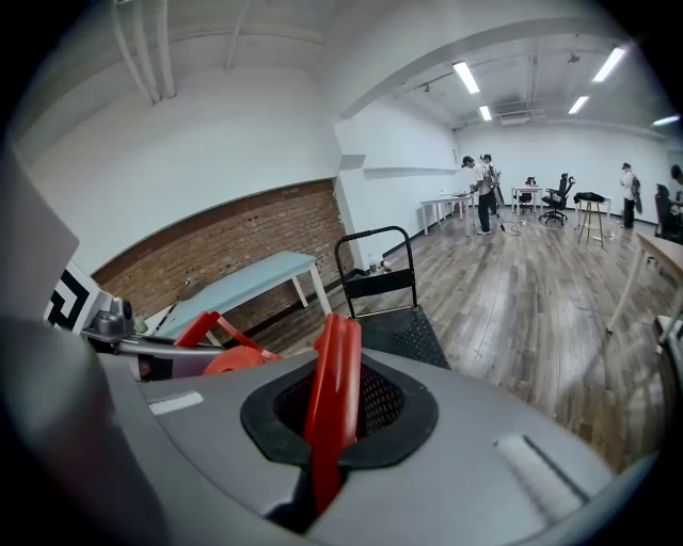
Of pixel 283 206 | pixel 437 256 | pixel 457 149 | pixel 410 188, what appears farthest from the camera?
pixel 457 149

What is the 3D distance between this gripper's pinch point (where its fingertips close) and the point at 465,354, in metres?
1.167

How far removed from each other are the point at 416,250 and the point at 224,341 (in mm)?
2996

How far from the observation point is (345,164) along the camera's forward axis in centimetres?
172.7

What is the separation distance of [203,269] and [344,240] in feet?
4.470

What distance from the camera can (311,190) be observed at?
1.766 m

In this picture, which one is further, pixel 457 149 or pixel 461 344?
pixel 457 149

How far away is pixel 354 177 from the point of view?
1886 millimetres

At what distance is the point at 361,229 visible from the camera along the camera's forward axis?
2055 millimetres

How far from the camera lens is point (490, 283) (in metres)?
1.297

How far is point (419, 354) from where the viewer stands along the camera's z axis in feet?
2.590

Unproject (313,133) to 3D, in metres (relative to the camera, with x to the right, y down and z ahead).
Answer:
(-0.367, -1.579, 1.501)

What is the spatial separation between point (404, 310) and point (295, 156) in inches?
72.58

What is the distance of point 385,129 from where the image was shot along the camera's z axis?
2213 mm

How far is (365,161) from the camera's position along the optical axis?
2079mm

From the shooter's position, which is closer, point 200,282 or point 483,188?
point 200,282

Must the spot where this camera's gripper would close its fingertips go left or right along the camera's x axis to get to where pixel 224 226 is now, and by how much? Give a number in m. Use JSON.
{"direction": "left", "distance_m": 1.144}

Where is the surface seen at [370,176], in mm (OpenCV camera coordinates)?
(401, -1452, 2253)

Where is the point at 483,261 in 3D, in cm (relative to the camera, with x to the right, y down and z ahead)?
(177.2, -10.6, 166.0)

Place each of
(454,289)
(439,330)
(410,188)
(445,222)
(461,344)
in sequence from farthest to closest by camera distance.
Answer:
1. (445,222)
2. (410,188)
3. (454,289)
4. (439,330)
5. (461,344)

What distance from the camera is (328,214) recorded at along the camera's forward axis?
1.957 meters

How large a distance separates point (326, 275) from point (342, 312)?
0.621m

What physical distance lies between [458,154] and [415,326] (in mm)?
6511

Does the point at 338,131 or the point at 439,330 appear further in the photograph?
the point at 338,131

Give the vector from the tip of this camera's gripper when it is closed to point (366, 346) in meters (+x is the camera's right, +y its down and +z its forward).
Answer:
(0.145, 0.431, 0.849)

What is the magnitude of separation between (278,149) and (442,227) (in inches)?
141.62

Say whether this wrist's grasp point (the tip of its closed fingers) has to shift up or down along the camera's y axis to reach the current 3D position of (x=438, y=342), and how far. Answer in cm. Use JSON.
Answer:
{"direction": "down", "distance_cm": 37.7}
